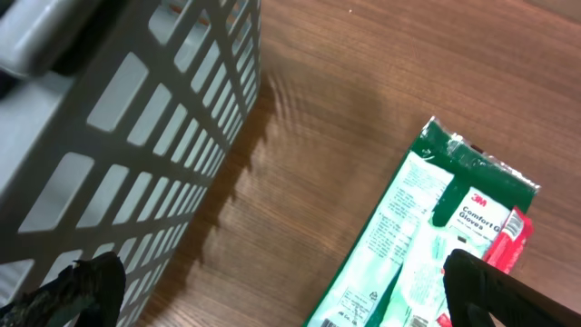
Query: If I add a logo on one half, which half makes it overlap the packet at (445, 171), right or left?
Result: right
Query: Trimming one side off the image so that the part of the grey slotted basket at (105, 168) is cut out, which side goes, the right or left?
Result: left
